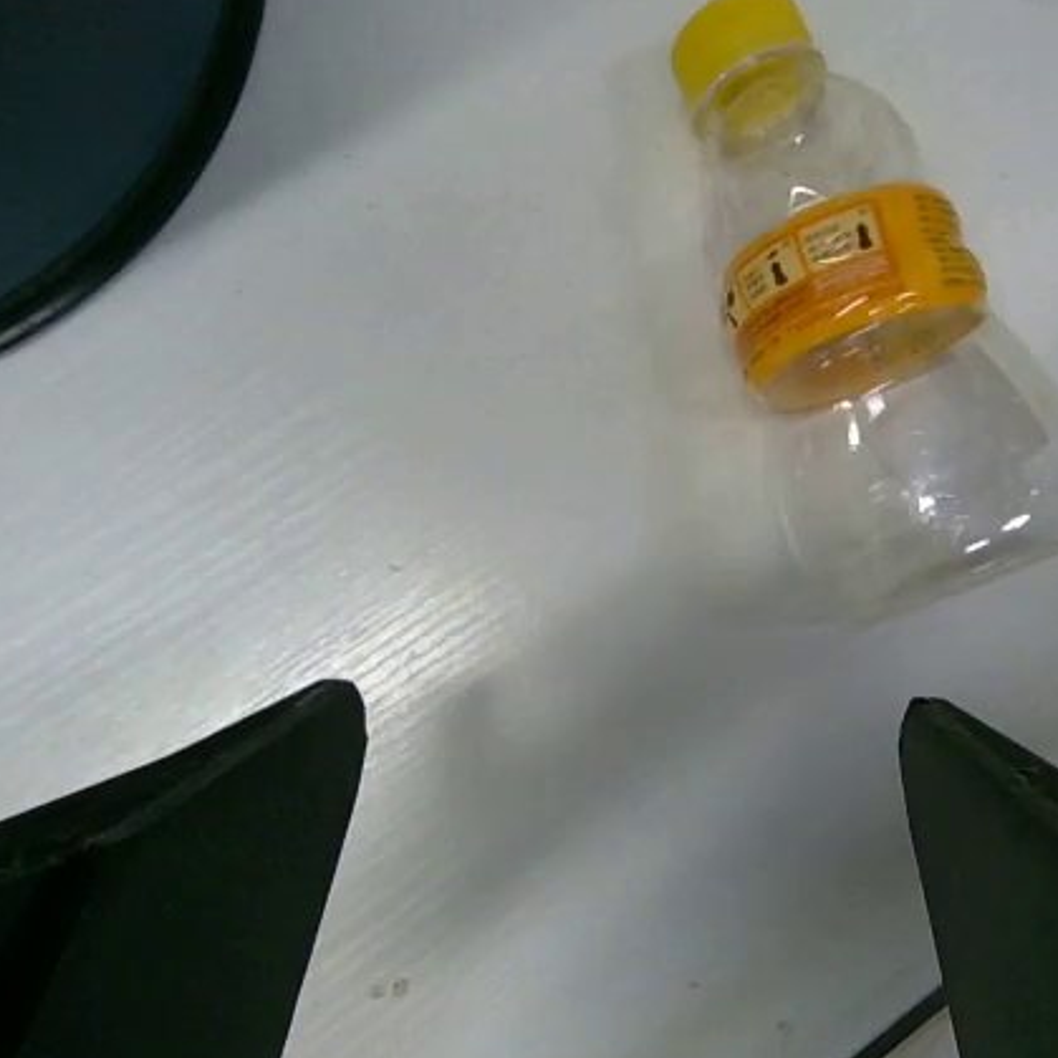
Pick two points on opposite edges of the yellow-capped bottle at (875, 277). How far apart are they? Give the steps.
Physical span ≈ 5.3 cm
Edge pixels: (727, 332), (962, 246)
Apparent span = √((962 − 727)² + (332 − 246)²) = 250 px
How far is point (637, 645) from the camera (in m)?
0.244
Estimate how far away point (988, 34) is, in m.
0.265
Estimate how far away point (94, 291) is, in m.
0.235
